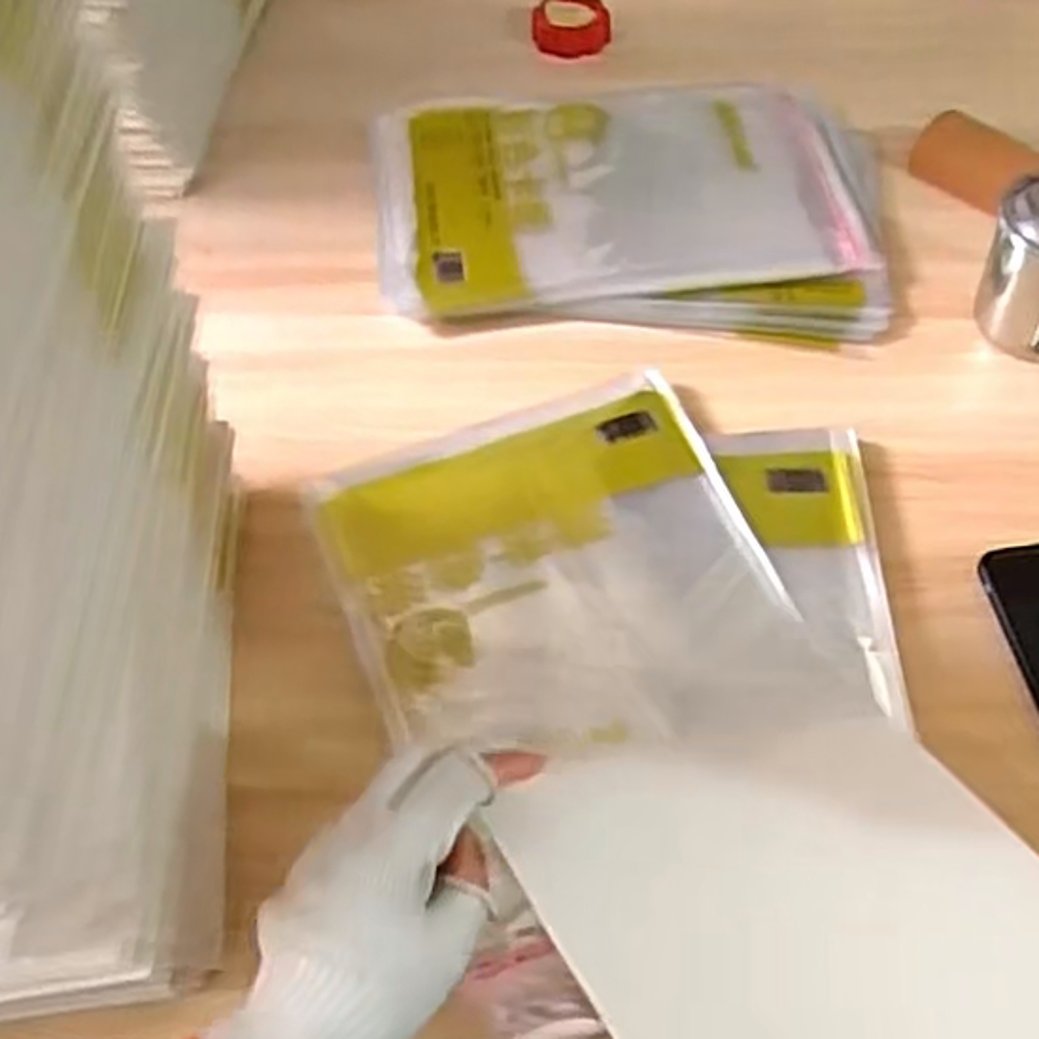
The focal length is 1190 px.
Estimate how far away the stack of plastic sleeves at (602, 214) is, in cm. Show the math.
Endpoints: (376, 190), (876, 217)
Physical size ≈ 36.4 cm
Apparent size = √((876 − 376)² + (217 − 190)²) = 501 px
Distance from the camera = focal length × physical size ÷ apparent size = 1190 × 36.4 ÷ 501 = 86.5 cm
